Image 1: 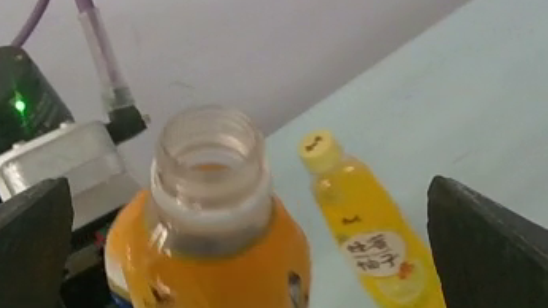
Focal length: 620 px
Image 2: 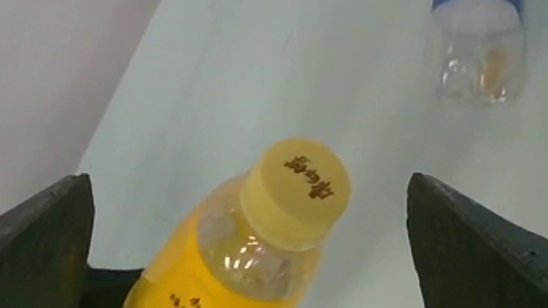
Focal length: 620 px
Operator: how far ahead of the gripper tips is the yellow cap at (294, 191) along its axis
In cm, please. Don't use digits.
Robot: two centimetres
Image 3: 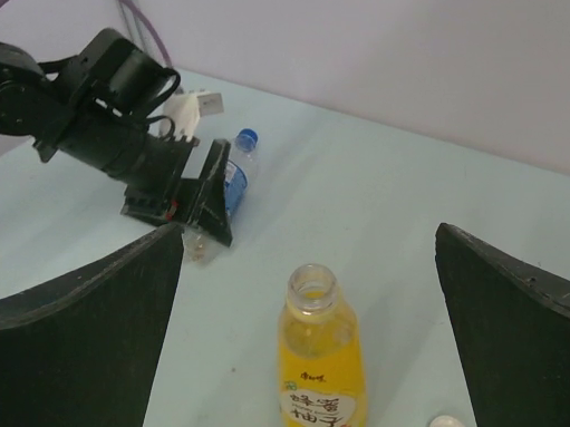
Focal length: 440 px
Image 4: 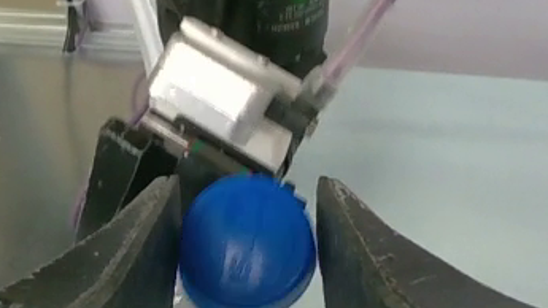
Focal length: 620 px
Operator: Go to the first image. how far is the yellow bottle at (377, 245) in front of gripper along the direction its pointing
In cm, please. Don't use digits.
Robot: fifteen centimetres
